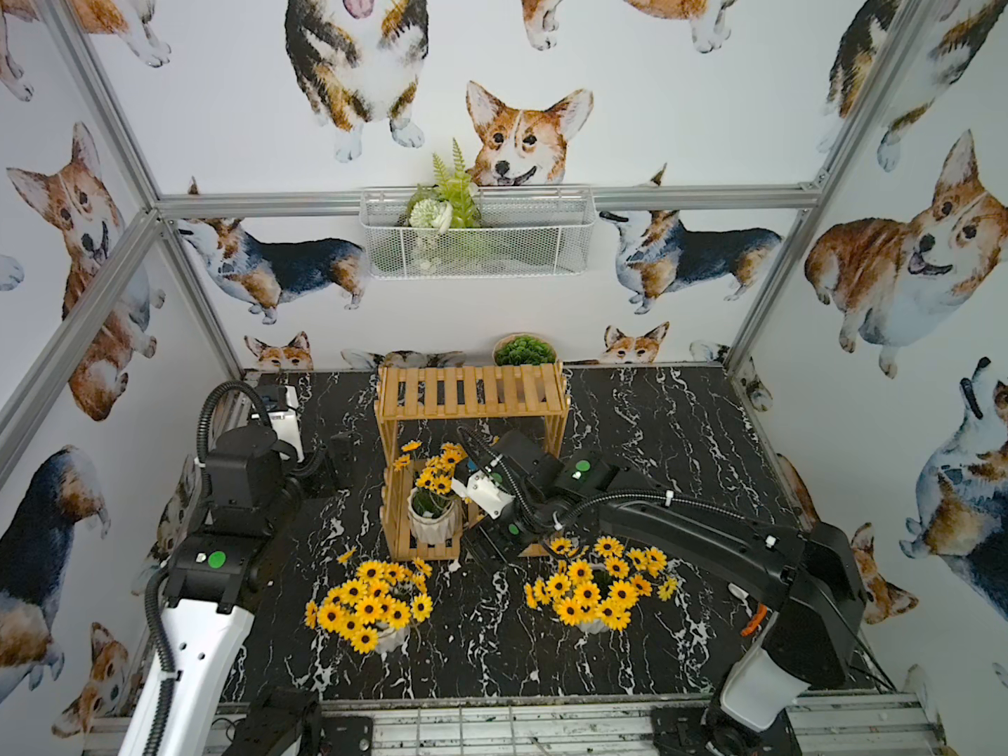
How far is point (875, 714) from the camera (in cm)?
78.4
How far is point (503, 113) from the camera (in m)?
0.859
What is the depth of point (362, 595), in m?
0.726
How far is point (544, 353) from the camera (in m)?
1.121
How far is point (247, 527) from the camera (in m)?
0.509
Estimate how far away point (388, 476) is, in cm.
87.3
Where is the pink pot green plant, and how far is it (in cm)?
(516, 348), 111.1 cm
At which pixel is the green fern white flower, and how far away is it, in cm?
(444, 205), 82.8 cm
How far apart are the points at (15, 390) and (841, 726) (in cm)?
122.0
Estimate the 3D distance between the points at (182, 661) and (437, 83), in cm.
84.4
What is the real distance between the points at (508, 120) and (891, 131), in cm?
59.9
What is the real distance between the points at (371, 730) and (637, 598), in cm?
43.2
